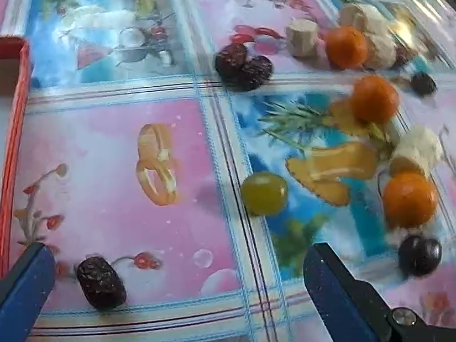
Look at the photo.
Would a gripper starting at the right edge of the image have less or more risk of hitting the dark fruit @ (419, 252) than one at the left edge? more
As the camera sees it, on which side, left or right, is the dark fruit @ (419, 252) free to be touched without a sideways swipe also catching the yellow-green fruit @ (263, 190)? right
